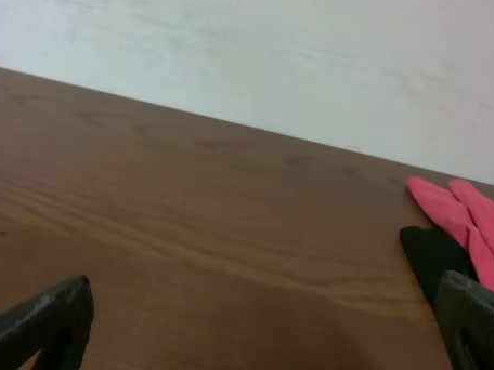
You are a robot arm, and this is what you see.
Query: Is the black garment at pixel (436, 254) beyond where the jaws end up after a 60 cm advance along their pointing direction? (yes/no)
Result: no
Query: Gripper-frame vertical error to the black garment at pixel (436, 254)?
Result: Down by 17.6 cm
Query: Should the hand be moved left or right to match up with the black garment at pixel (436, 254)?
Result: Right!
